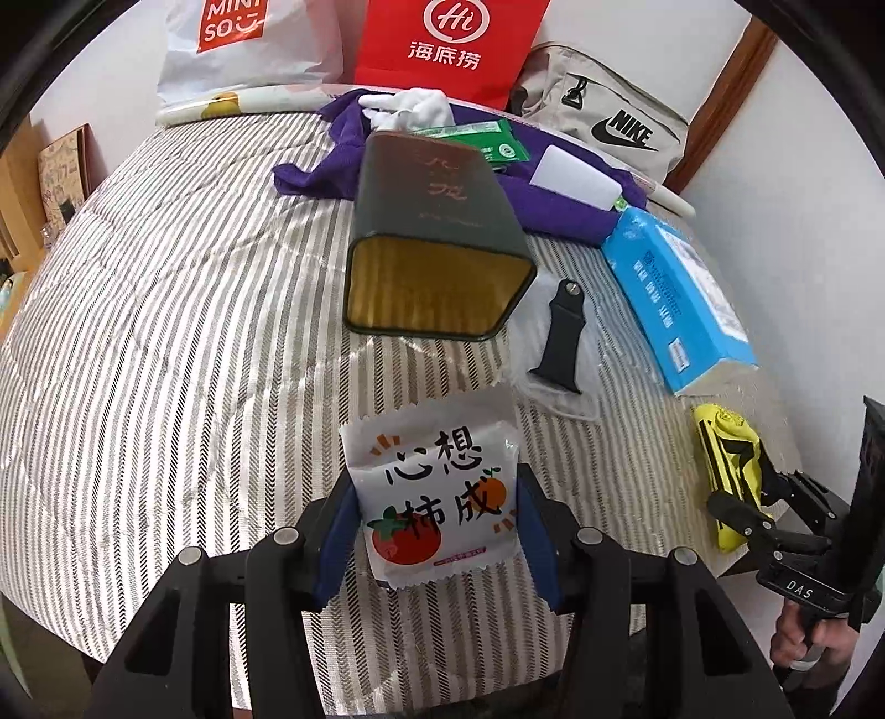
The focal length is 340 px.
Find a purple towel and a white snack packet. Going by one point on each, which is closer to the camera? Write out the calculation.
Purple towel: pixel (542, 210), depth ≈ 23.1 cm
White snack packet: pixel (431, 468), depth ≈ 10.0 cm
Compare the depths: 10.0 < 23.1
Closer: white snack packet
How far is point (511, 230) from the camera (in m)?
0.136
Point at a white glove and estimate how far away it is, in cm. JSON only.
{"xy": [416, 108], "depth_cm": 22.8}
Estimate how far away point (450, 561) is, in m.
0.102
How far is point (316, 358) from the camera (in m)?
0.153
